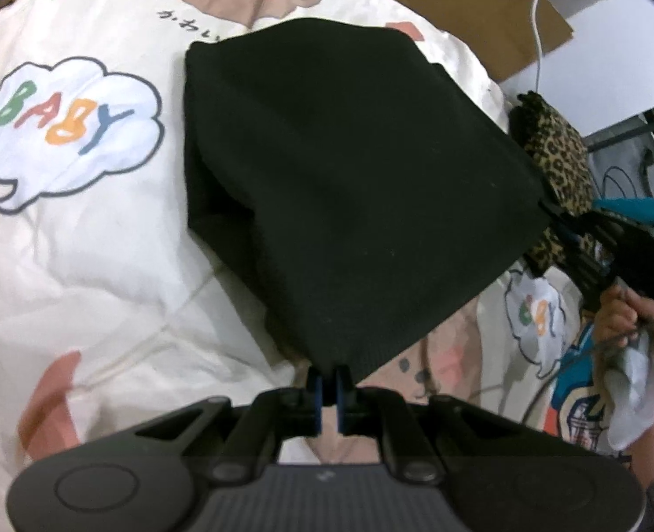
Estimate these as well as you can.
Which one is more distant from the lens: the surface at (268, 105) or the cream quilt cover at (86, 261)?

the surface at (268, 105)

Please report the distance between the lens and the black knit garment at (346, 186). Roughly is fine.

0.21 metres

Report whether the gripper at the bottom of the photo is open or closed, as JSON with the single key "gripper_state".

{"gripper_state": "closed"}

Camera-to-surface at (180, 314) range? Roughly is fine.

0.18 metres

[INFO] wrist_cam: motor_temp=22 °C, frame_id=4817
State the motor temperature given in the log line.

22 °C

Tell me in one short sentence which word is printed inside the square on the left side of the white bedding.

The word is "BABY", but it's printed inside a cloud shape, not a square.

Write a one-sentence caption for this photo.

A gripper reaches toward a dark piece of fabric lying on a pale, cartoon-printed bed cover.

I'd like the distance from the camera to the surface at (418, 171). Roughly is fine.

0.24 metres

